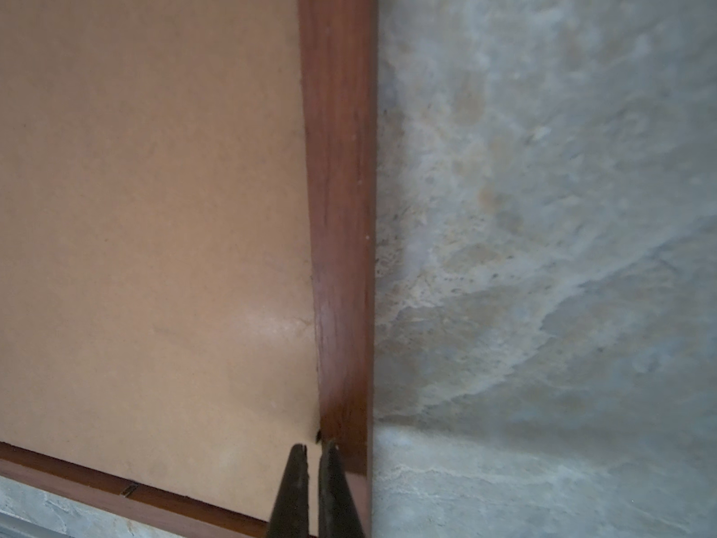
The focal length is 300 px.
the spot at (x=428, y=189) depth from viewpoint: 8.3 centimetres.
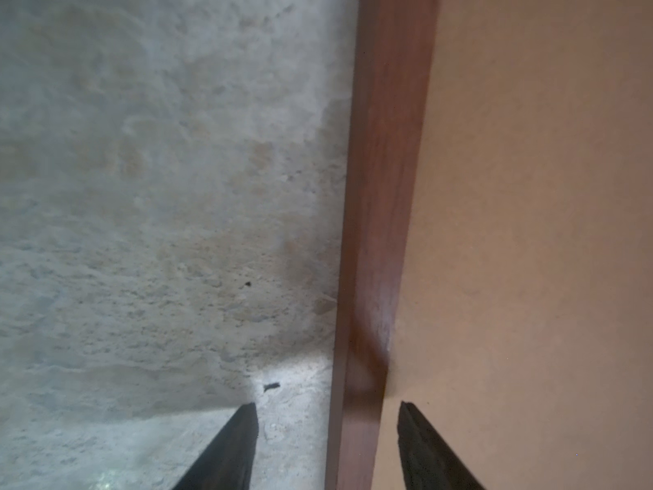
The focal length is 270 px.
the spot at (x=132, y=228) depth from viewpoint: 7.5 centimetres.
